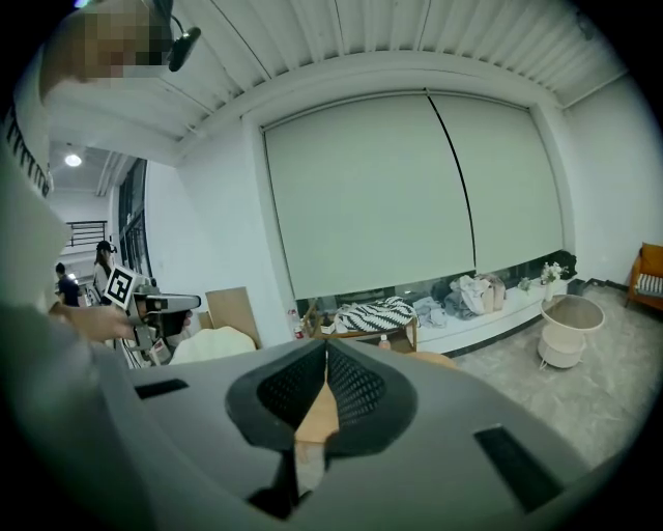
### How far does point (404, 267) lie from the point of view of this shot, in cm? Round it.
That's 128 cm.

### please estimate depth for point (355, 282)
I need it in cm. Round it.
Somewhere near 137 cm.

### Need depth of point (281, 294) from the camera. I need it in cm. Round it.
It's roughly 132 cm from the lens.

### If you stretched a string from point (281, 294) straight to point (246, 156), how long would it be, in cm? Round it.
Just about 132 cm.

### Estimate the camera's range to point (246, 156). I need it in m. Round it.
It's about 1.19 m away.

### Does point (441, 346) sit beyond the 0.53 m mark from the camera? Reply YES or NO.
YES

